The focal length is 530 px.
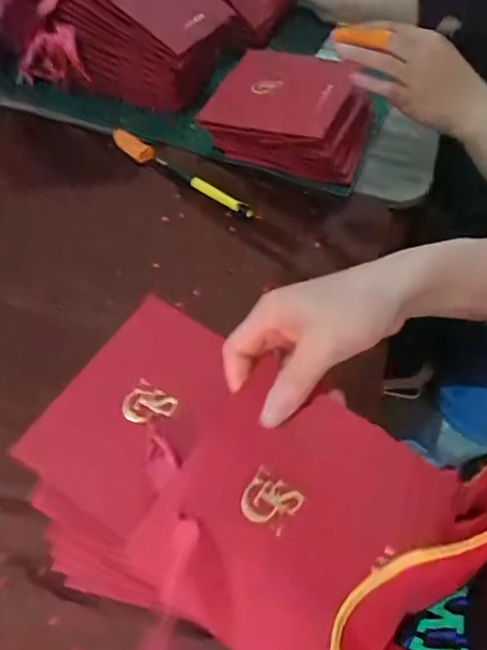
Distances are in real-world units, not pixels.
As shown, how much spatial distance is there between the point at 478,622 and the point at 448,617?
2.3cm

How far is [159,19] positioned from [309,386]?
51.3 centimetres

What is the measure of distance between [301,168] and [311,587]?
1.354ft

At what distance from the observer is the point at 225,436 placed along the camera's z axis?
312 millimetres

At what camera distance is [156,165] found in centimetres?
56.5

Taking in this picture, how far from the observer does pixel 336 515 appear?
0.948 feet

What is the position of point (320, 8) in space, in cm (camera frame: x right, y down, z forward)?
(11.2, -45.7, 76.8)

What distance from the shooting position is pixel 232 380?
31.0cm

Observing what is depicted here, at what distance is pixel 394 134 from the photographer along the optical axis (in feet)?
2.016

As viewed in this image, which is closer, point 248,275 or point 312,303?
point 312,303

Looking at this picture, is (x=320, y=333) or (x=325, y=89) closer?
(x=320, y=333)

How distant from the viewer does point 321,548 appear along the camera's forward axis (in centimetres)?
28.1

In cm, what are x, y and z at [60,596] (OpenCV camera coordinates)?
(-11.2, 16.6, 32.4)

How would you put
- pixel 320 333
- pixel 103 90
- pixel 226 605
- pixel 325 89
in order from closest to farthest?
1. pixel 226 605
2. pixel 320 333
3. pixel 325 89
4. pixel 103 90

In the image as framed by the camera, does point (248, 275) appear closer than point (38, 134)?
Yes

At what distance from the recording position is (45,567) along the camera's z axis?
0.332 metres

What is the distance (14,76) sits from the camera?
644mm

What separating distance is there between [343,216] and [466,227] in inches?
5.40

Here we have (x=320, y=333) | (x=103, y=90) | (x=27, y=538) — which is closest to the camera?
(x=320, y=333)

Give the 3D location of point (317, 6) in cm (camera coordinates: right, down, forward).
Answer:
(10.7, -46.1, 76.9)

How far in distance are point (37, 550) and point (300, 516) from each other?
174 mm

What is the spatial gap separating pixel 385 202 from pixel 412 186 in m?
0.041

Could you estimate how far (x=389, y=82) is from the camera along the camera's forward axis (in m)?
0.492
